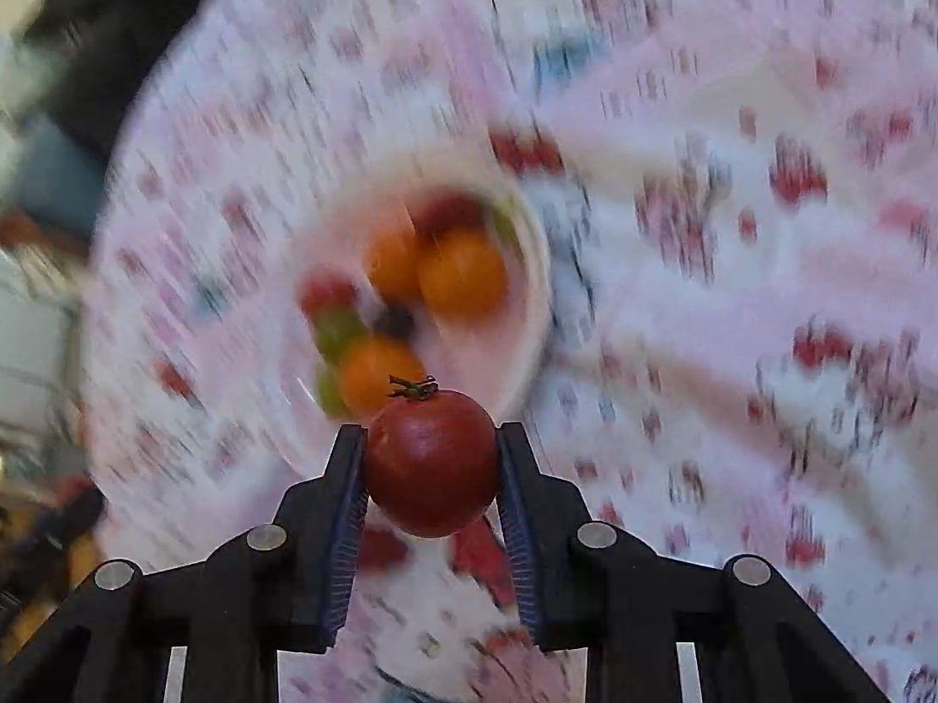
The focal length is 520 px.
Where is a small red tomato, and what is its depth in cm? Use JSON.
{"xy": [431, 464], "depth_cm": 10.7}
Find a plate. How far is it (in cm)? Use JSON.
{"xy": [487, 361], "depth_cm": 25.2}
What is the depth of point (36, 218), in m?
0.480
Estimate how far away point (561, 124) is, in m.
0.251
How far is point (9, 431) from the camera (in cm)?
179.1
